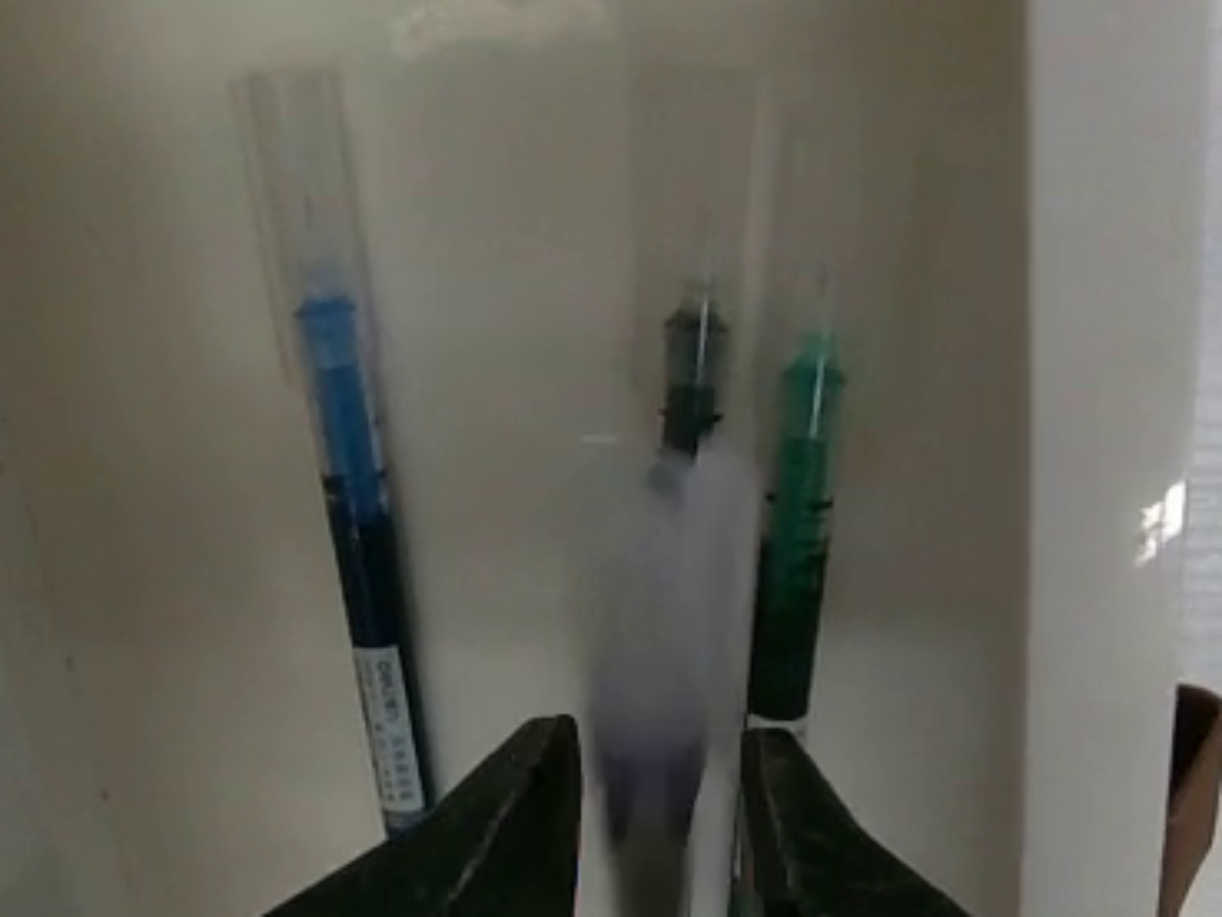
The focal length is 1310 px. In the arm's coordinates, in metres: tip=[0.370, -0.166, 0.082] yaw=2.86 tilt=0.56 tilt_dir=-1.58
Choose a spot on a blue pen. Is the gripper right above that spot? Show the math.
Blue pen: at (297, 111)
Where the gripper would land: (736, 587)
Error right in the image ≈ -0.066 m
Error up in the image ≈ 0.070 m
Image right, in the arm's axes = (cos(yaw), sin(yaw)) = (cos(2.86), sin(2.86)) = (-0.961, 0.278)
Image up, in the arm's axes = (-sin(yaw), cos(yaw)) = (-0.278, -0.961)
Move = error right · image right + error up · image up = -0.066 · (-0.961, 0.278) + 0.070 · (-0.278, -0.961) = (0.044, -0.086) m
New position = tip + move = (0.370, -0.166) + (0.044, -0.086) = (0.414, -0.252) m
Distance to move = √(0.044² + (-0.086)²) = 0.097 m
Lined up (within 0.02 m)? 0.097 ≥ 0.02, so no
